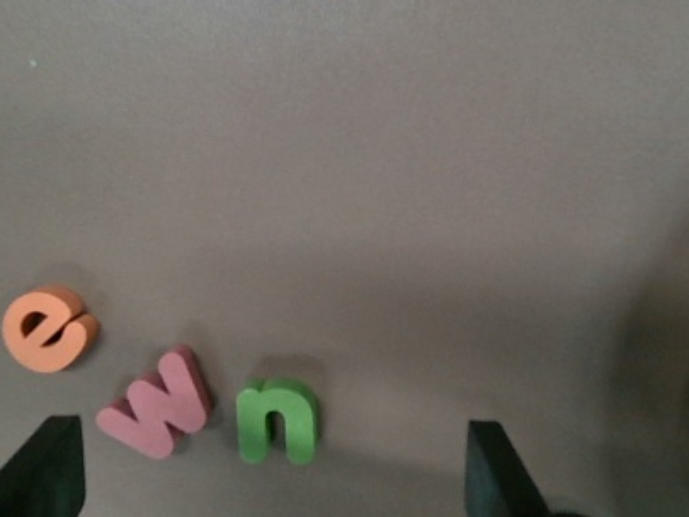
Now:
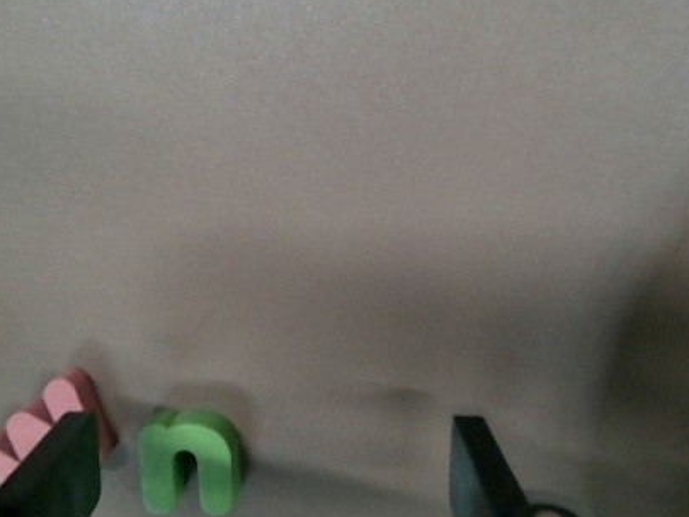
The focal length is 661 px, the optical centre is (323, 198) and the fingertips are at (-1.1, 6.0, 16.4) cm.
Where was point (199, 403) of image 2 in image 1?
[284, 372]
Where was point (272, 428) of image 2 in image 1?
[340, 397]
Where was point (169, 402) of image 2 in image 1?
[259, 371]
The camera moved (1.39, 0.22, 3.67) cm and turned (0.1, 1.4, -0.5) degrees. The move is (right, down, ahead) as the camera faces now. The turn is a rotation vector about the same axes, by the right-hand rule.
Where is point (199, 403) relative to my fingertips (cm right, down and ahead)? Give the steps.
Same point in image 1: (284, 372)
Lens distortion: small
Corrected for the turn = (284, 372) rotated by (-0.1, -1.4, 0.5) degrees = (266, 373)
Parallax in x = 266 - 199 = 67 px
Pixels from centre = 266 - 323 = -57 px
Depth = (focal length · move right - pixels from centre · move ahead) / parallax = (661 · 1.39 - (-57) · 3.67) / 67 = (918.79 - (-209.19)) / 67 = 1127.98 / 67 = 16.8 cm
Right of the camera = (x - centre x) · depth / focal length = (199 - 323) · 16.8 / 661 = -3.2 cm
Down from the camera = (y - centre y) · depth / focal length = (403 - 198) · 16.8 / 661 = 5.2 cm
Offset = (right, down, depth) - fingertips = (-3.2, 5.2, 16.8) - (-1.1, 6.0, 16.4) = (-2.1, -0.8, 0.4) cm
Between the fingers? maybe
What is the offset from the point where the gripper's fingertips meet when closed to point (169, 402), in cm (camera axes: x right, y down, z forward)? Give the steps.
Same point in image 1: (259, 371)
Lens distortion: small
Corrected for the turn = (259, 371) rotated by (-0.1, -1.4, 0.5) degrees = (241, 372)
Parallax in x = 241 - 169 = 72 px
Pixels from centre = 241 - 323 = -82 px
Depth = (focal length · move right - pixels from centre · move ahead) / parallax = (661 · 1.39 - (-82) · 3.67) / 72 = (918.79 - (-300.94)) / 72 = 1219.73 / 72 = 16.9 cm
Right of the camera = (x - centre x) · depth / focal length = (169 - 323) · 16.9 / 661 = -3.9 cm
Down from the camera = (y - centre y) · depth / focal length = (402 - 198) · 16.9 / 661 = 5.2 cm
Offset = (right, down, depth) - fingertips = (-3.9, 5.2, 16.9) - (-1.1, 6.0, 16.4) = (-2.8, -0.8, 0.5) cm
Between the fingers? maybe
